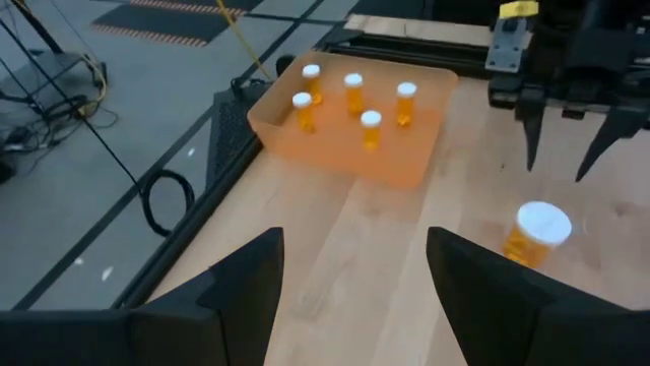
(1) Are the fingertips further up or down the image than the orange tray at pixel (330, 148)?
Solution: down
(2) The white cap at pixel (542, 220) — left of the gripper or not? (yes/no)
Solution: no
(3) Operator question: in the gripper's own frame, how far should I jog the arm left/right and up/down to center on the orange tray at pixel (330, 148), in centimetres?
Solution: left: 0.8 and down: 4.4
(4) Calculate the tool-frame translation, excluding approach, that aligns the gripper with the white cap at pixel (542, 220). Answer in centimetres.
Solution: right: 19.0 and down: 7.9
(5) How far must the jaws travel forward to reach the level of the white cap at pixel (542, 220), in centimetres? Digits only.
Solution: 18.0
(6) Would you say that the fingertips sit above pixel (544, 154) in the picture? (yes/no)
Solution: no
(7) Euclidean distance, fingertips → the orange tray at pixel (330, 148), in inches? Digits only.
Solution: 12.6
